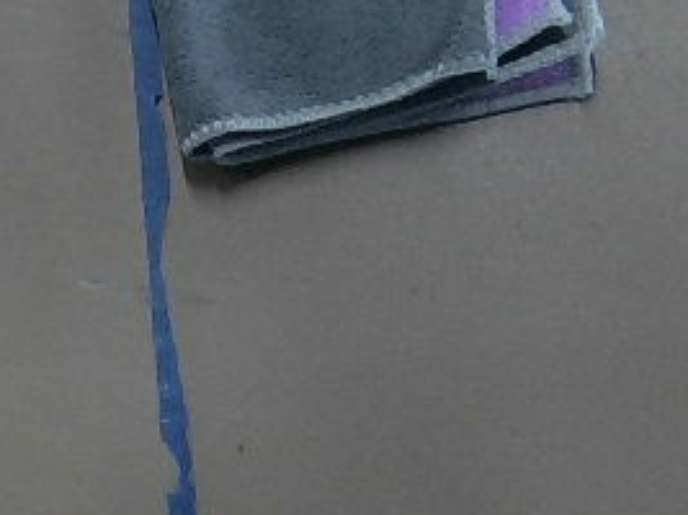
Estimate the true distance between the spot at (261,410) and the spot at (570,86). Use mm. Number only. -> 139
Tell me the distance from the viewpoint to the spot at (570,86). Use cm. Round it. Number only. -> 39
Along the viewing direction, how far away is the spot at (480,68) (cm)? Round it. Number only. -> 38
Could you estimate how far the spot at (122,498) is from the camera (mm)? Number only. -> 379
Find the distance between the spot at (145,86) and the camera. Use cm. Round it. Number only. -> 41
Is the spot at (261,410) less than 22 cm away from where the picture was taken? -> nope
